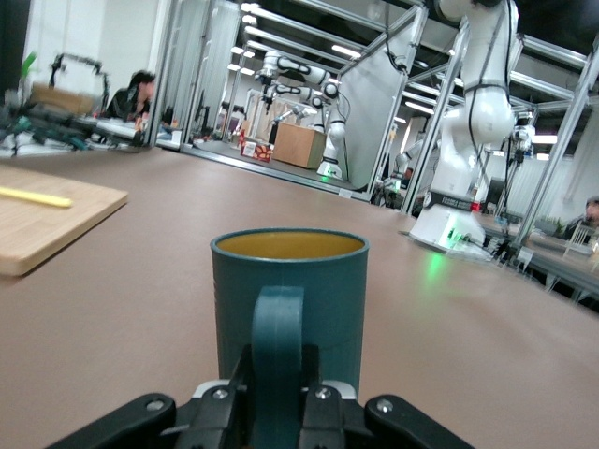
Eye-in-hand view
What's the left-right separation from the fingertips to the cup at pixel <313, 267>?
Close to 15 mm to the right.

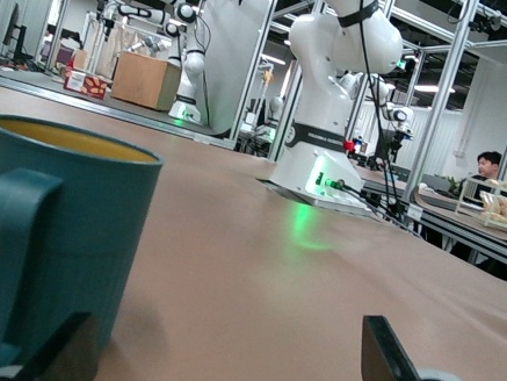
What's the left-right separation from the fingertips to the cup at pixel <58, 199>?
Close to 72 mm to the left.

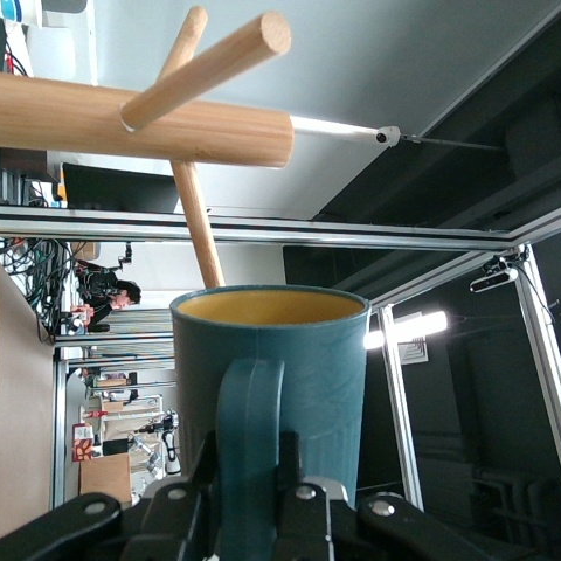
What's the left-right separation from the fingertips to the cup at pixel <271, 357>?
Close to 8 mm to the right.

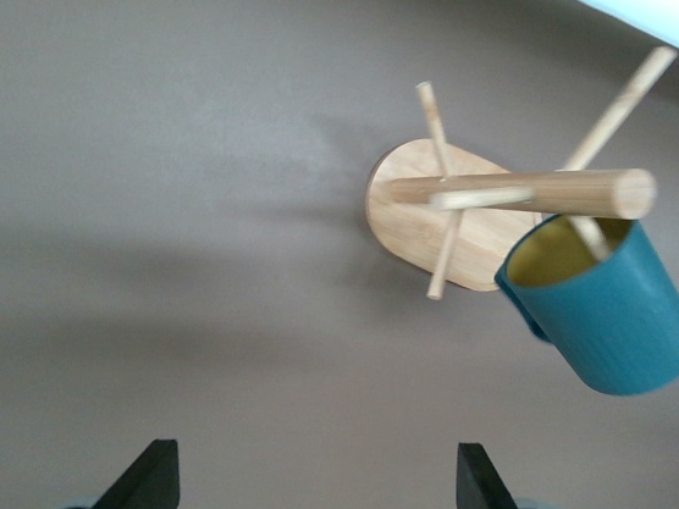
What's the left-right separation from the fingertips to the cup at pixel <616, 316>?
Close to 152 mm to the right.

